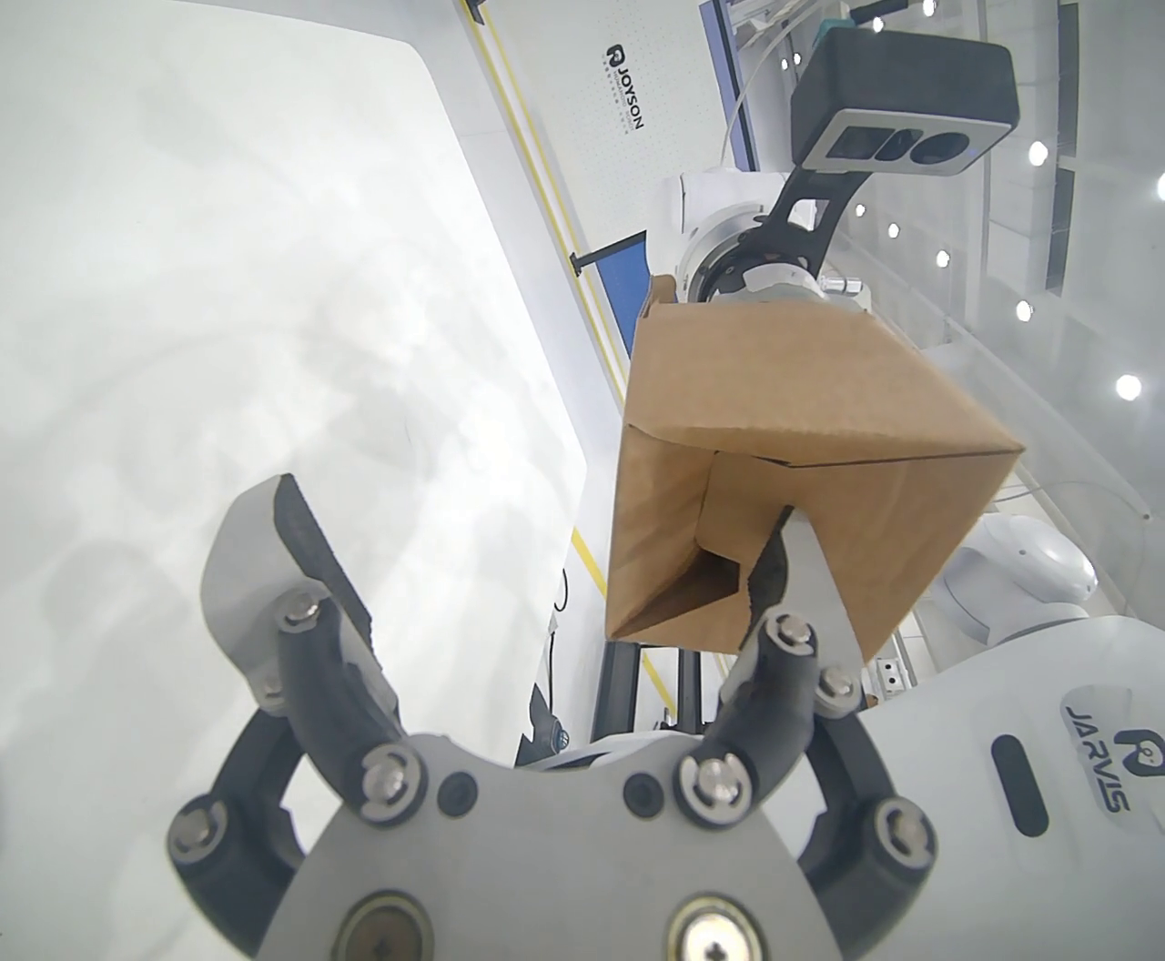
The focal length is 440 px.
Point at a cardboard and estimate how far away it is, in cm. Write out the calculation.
Location: (754, 409)
Edge pixels: (620, 455), (983, 509)
Span in pixels = √((983 − 620)² + (509 − 455)²) = 367 px
Real span ≈ 8.1 cm
Depth = focal length × real span ÷ span in pixels = 440 × 8.1 ÷ 367 = 9.7 cm
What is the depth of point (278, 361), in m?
0.257
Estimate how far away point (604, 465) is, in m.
2.784
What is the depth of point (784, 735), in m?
0.066
